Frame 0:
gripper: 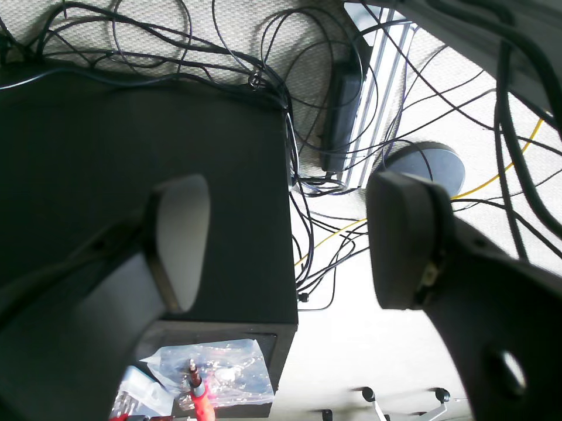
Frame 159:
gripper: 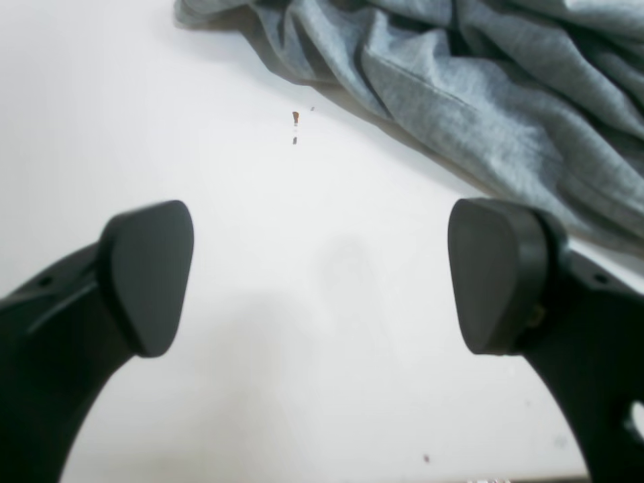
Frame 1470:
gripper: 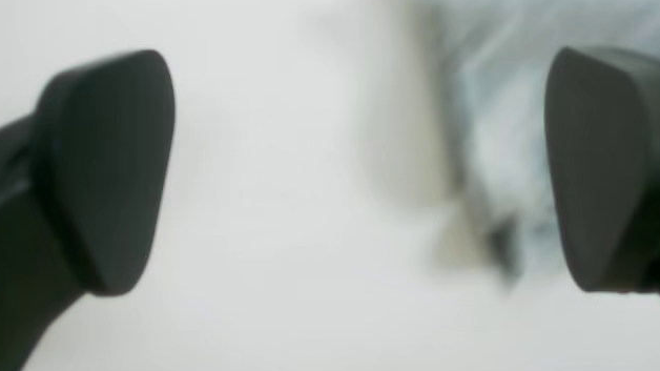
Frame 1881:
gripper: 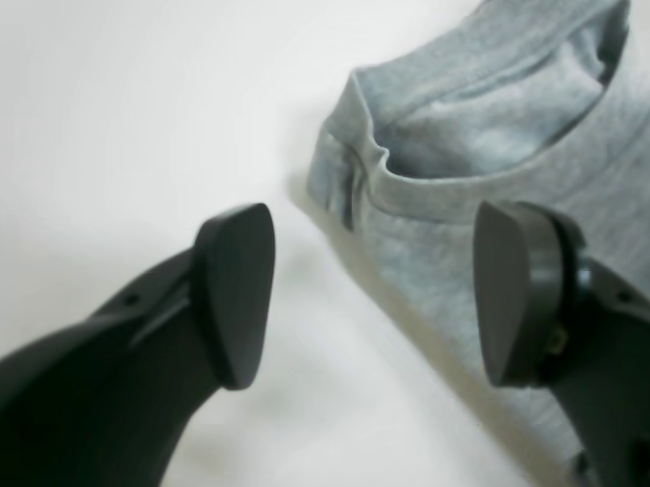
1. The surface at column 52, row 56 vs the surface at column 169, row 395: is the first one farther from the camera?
Yes.
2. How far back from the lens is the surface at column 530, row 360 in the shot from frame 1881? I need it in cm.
7.8 cm.
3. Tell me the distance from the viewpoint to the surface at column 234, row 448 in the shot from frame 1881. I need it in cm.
21.3 cm.
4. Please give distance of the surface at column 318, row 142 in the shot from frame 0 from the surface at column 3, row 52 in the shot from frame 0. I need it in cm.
42.4 cm.
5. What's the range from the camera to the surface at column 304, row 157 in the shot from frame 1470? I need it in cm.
20.1 cm.
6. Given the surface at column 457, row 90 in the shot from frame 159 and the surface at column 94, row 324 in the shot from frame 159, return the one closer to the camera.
The surface at column 94, row 324 in the shot from frame 159.
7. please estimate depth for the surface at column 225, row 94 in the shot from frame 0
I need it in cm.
42.0 cm.
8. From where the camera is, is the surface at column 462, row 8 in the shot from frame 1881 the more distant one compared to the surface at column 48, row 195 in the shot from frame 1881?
No.
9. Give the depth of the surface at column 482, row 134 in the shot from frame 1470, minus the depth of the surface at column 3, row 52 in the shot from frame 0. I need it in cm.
-23.0 cm.
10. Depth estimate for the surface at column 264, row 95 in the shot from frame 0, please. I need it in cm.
43.2 cm.
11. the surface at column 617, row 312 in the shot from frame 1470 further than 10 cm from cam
Yes.
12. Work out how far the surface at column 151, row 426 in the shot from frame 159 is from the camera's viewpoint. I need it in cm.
15.7 cm.
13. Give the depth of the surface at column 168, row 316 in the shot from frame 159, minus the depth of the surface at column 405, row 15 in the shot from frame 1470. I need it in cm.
-9.7 cm.
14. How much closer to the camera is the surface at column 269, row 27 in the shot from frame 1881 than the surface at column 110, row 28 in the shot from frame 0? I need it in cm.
14.5 cm.
